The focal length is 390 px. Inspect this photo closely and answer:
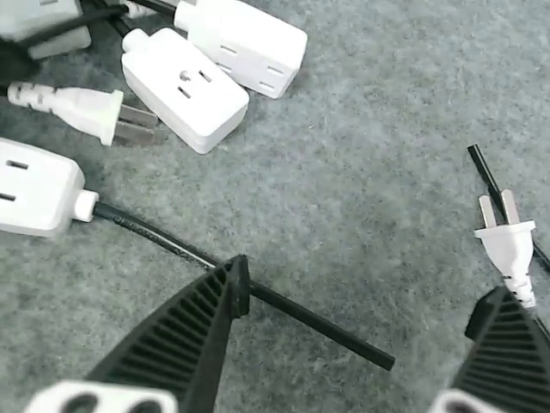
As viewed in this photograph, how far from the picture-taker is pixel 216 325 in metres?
0.099

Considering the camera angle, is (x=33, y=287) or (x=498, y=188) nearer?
(x=33, y=287)

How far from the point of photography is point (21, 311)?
0.462 ft

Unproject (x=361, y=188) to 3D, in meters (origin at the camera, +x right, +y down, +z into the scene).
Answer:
(0.038, -0.009, 0.187)

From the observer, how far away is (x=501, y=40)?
24.4 centimetres

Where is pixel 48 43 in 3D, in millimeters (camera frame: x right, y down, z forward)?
(-97, -67, 160)

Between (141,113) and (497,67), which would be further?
(497,67)

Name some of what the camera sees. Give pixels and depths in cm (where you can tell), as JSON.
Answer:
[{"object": "socket", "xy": [185, 90], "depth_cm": 16.0}, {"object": "loose two-prong plug", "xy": [82, 105], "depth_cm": 14.8}, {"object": "black cord", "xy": [284, 303]}]

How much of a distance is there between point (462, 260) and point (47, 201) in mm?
178

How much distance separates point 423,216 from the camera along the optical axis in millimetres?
189

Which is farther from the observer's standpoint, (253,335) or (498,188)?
(498,188)

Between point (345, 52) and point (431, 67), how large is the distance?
0.171 feet

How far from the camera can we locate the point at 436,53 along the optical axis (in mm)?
227

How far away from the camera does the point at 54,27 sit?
0.514ft

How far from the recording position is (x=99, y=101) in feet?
0.502

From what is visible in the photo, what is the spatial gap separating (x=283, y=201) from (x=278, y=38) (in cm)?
7.1

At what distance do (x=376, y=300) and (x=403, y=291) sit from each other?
14 mm

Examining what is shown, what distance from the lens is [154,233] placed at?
0.515 feet
